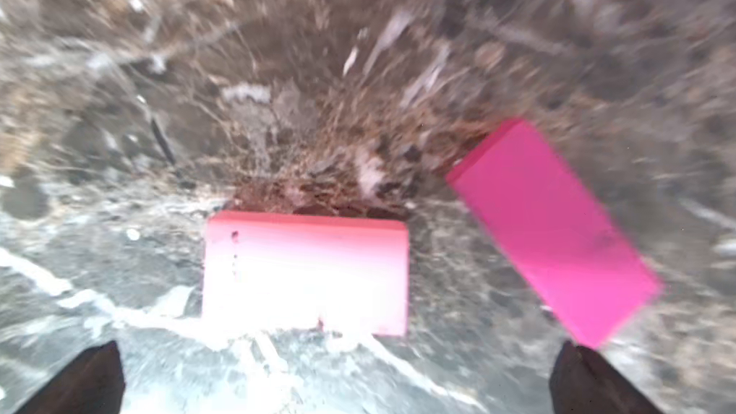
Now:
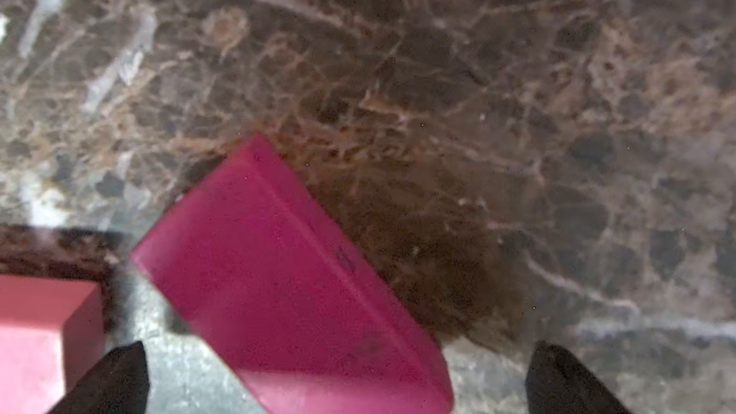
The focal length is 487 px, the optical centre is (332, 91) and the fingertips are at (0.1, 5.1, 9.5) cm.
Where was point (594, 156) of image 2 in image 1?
[717, 129]
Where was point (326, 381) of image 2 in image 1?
[579, 268]
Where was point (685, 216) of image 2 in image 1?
out of view
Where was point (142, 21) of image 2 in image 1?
[440, 51]
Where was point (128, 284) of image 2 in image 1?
[420, 222]
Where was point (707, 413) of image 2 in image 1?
out of view
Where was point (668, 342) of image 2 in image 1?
out of view
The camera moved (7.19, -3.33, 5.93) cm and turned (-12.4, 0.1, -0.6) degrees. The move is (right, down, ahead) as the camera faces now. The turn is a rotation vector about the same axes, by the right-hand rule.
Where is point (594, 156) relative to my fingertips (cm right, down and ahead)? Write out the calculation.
In image 1: (717, 129)
Lens distortion: small
Corrected for the turn = (717, 129) rotated by (12.4, -0.1, 0.6) degrees = (718, 27)
Parallax in y = 27 - 156 = -129 px
Pixels from centre = 27 - 91 = -64 px
Depth = (focal length · move down - pixels from centre · move ahead) / parallax = (487 · (-3.33) - (-64) · 5.93) / (-129) = (-1621.71 - (-379.52)) / (-129) = -1242.19 / (-129) = 9.6 cm
Right of the camera = (x - centre x) · depth / focal length = (594 - 332) · 9.6 / 487 = 5.2 cm
Down from the camera = (y - centre y) · depth / focal length = (156 - 91) · 9.6 / 487 = 1.3 cm
From the fingertips = (right, down, depth) - fingertips = (5.2, 1.3, 9.6) - (0.1, 5.1, 9.5) = (5.1, -3.8, 0.1) cm
Between the fingers? no
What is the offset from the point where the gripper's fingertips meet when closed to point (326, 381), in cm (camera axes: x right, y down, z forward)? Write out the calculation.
In image 1: (579, 268)
Lens distortion: small
Corrected for the turn = (579, 268) rotated by (12.4, -0.1, 0.6) degrees = (564, 158)
Parallax in x = 564 - 326 = 238 px
Pixels from centre = 564 - 332 = 232 px
Depth = (focal length · move right - pixels from centre · move ahead) / parallax = (487 · 7.19 - 232 · 5.93) / 238 = (3501.53 - 1375.76) / 238 = 2125.77 / 238 = 8.9 cm
Right of the camera ≈ -0.1 cm
Down from the camera ≈ 4.9 cm
From the fingertips = (right, down, depth) - fingertips = (-0.1, 4.9, 8.9) - (0.1, 5.1, 9.5) = (-0.2, -0.2, -0.6) cm
Between the fingers? yes
